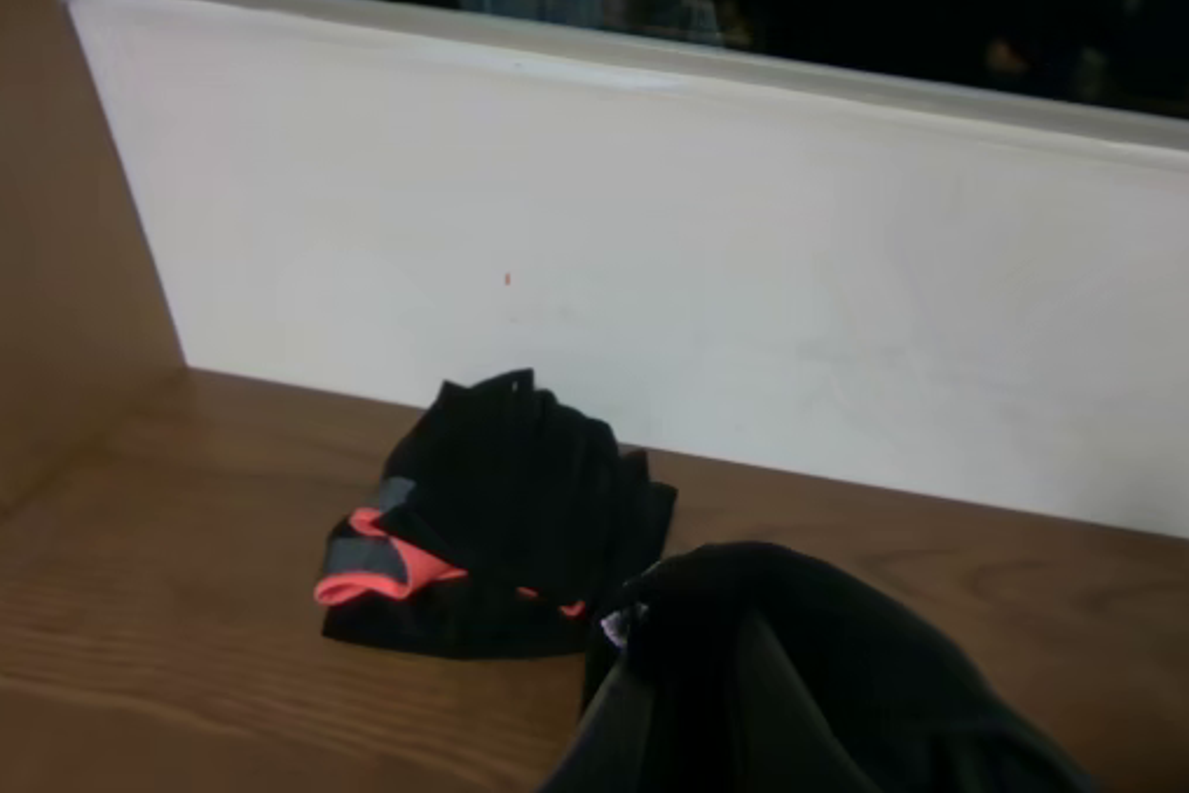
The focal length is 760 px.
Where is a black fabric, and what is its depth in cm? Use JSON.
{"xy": [534, 508], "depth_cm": 54.9}
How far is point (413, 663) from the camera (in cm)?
55.5
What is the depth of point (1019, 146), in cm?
56.5
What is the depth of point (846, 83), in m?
0.588
